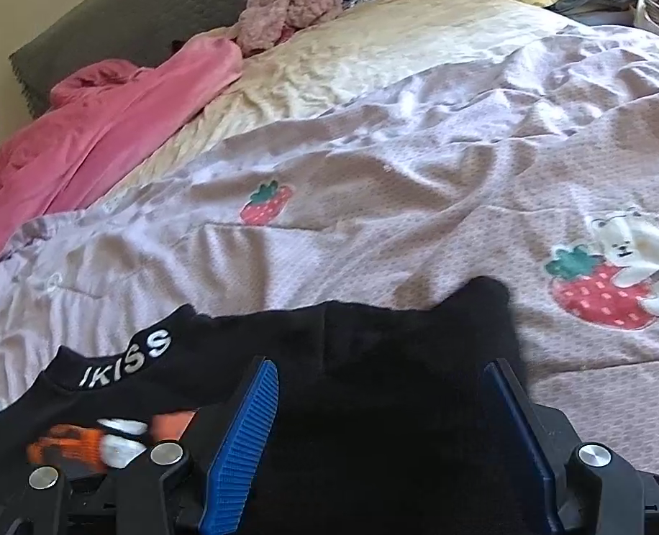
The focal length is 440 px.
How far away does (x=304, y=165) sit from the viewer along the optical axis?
0.421m

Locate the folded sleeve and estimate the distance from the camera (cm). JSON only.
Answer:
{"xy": [384, 505], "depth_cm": 16.0}

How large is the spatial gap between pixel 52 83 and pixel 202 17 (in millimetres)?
876

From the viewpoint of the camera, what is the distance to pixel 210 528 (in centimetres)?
6.5

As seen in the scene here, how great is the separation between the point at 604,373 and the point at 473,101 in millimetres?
332

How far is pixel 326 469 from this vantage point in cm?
18.4

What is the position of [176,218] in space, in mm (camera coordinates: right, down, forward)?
(-167, -52, 460)

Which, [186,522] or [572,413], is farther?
[572,413]

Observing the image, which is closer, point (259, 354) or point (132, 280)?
point (259, 354)

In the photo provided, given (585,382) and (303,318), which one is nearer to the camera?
(585,382)

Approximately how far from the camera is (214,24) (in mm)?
1688

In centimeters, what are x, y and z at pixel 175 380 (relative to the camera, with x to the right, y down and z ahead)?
(-10.2, 7.4, 27.1)

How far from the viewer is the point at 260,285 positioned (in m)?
0.319

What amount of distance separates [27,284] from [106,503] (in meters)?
0.591

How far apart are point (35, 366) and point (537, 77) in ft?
1.972

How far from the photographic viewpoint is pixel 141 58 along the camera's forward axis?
1.761 metres

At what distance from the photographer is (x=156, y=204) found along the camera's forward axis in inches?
20.47

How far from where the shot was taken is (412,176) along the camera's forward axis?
33.1 centimetres
